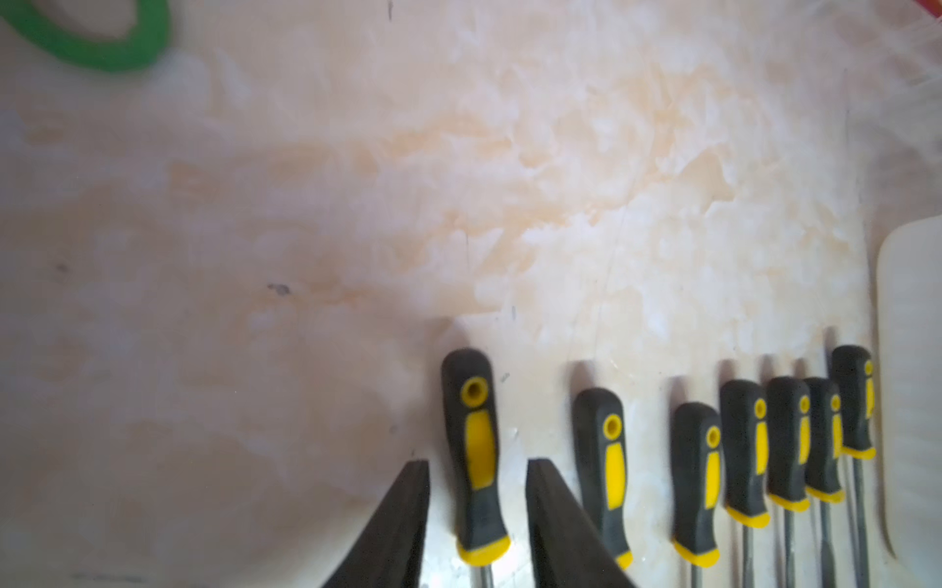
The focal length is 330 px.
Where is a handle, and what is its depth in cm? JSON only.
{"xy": [466, 366], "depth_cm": 10.2}
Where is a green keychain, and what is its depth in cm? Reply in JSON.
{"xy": [129, 54], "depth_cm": 8.4}
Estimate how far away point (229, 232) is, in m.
0.09
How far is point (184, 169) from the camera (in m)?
0.09
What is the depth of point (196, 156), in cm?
9.1
